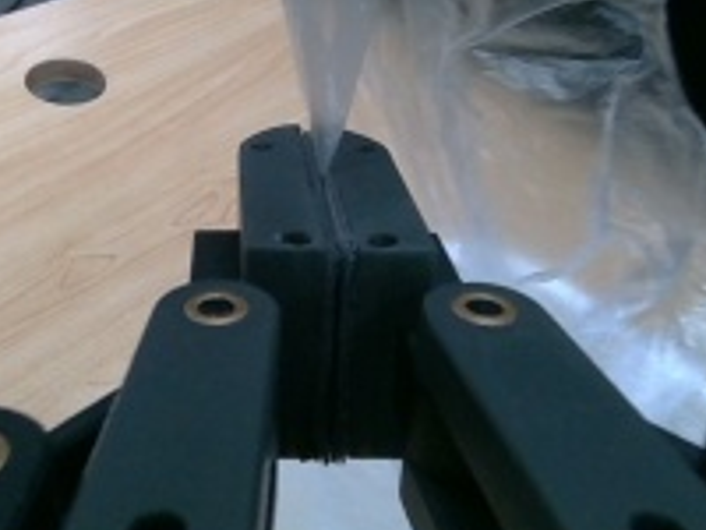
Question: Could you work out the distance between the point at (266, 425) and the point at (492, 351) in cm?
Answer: 2.3 centimeters

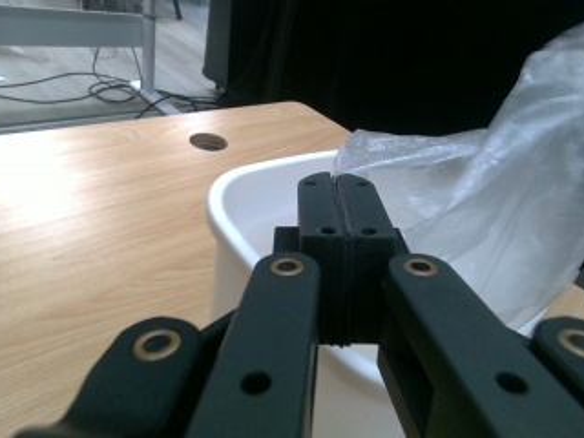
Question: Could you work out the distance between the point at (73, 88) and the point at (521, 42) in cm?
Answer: 185.9 centimeters

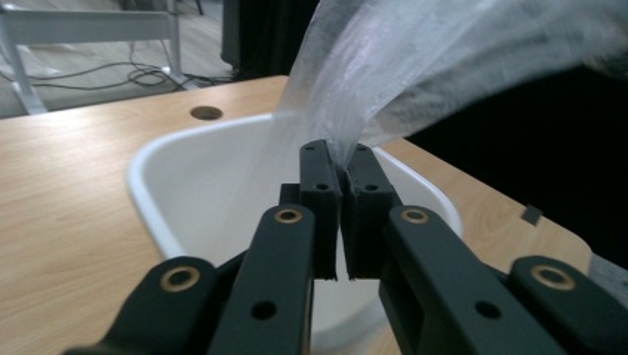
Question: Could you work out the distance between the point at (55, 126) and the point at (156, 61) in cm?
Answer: 193.7 centimeters

